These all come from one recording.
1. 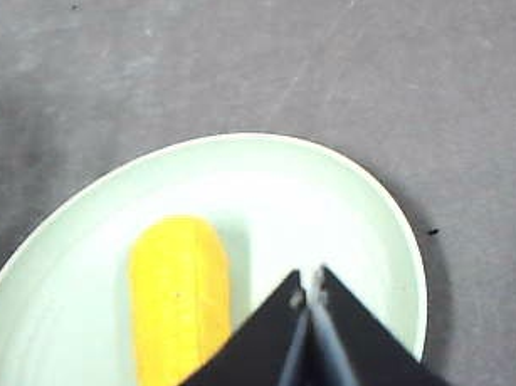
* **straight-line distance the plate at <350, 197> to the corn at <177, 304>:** 9.2 centimetres
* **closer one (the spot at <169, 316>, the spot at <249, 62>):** the spot at <169, 316>
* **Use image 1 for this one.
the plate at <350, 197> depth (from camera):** 34.1 centimetres
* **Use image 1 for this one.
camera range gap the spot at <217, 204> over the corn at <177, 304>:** 7.2 centimetres
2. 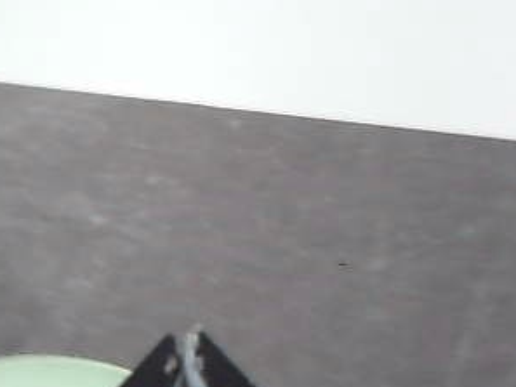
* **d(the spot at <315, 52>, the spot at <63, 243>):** 35.0 centimetres
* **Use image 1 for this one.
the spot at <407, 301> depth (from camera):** 29.7 centimetres
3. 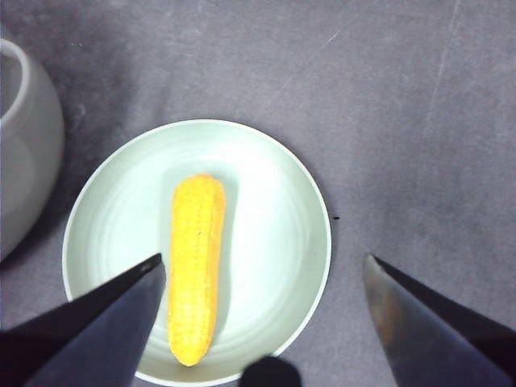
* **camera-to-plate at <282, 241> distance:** 29.7 centimetres
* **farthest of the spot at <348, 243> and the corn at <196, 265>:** the spot at <348, 243>
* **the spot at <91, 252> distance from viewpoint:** 28.5 centimetres
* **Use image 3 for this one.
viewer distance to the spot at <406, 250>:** 29.8 centimetres
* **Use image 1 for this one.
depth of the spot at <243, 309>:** 33.8 centimetres
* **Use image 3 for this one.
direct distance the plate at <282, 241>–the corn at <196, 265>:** 7.6 centimetres
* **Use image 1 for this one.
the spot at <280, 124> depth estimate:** 40.7 centimetres
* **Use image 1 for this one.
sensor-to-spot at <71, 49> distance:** 51.0 centimetres
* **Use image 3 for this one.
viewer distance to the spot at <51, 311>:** 8.7 centimetres
